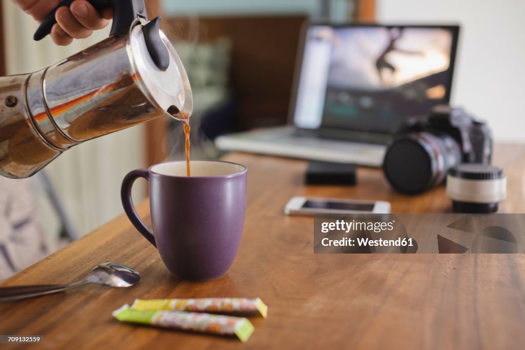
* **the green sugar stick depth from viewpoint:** 66.2 centimeters
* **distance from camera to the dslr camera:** 100.4 centimeters
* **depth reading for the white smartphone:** 93.1 centimeters
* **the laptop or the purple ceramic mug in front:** The purple ceramic mug
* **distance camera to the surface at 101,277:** 73.1 centimeters
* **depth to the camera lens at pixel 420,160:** 100.3 centimeters
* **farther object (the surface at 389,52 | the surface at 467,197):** The surface at 389,52
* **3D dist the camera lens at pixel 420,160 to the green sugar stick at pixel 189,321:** 44.7 centimeters
